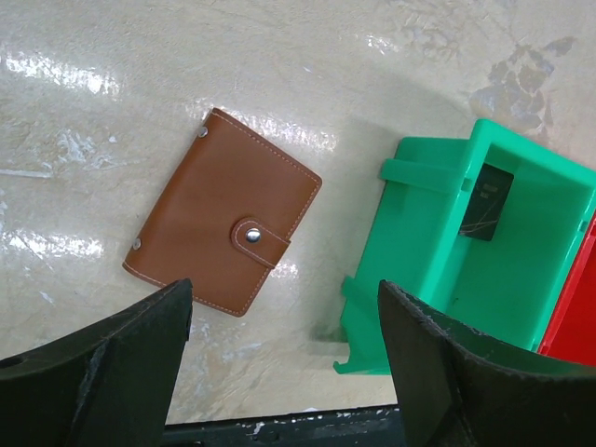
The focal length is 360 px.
Relative to the camera, the spot at pixel (325,79) sits at a depth of 23.1 cm.
Relative to the spot at pixel (43,48), the spot at pixel (356,147) is further back by 7.4 cm.
The z-distance from the camera to the spot at pixel (213,307) is 22.3 cm.
The camera sees the spot at pixel (496,370) at a depth of 6.0 cm.
Given the spot at pixel (300,420) and the spot at pixel (323,30), the farther one from the lens is the spot at pixel (300,420).
The straight-line distance between the spot at pixel (43,48) and the spot at pixel (323,30) is 15.2 cm.
